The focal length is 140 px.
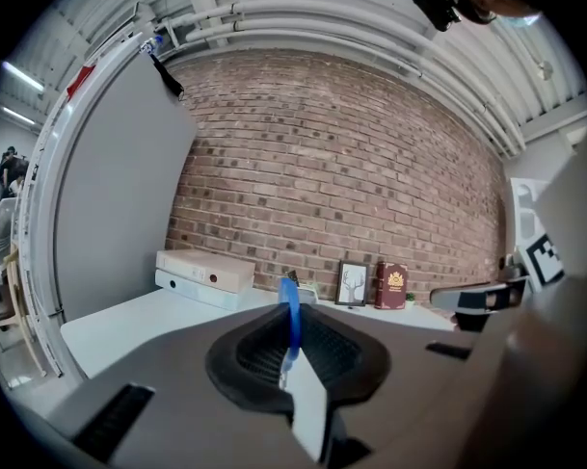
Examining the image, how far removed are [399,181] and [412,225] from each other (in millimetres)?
260

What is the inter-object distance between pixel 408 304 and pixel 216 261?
2.997 ft

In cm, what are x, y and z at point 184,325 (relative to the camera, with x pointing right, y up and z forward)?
(-27.3, -22.9, 28.1)

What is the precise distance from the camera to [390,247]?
26.67 inches

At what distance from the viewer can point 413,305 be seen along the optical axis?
0.642 meters

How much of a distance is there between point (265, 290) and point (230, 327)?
63.4cm

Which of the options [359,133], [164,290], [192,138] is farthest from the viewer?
[359,133]

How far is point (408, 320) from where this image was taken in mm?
472

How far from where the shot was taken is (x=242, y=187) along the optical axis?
0.666 metres

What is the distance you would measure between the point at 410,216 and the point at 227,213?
3.179ft

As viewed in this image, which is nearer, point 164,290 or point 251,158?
point 164,290

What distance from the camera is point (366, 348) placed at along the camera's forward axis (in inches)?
1.83

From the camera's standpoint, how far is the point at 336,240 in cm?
67.0

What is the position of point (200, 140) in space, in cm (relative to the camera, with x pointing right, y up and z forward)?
(-54.2, 54.7, 66.8)

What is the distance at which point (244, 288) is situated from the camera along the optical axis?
486mm

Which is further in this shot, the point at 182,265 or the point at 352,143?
the point at 352,143

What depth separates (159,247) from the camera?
544 millimetres

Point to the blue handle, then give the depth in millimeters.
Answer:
[294,313], 102 millimeters
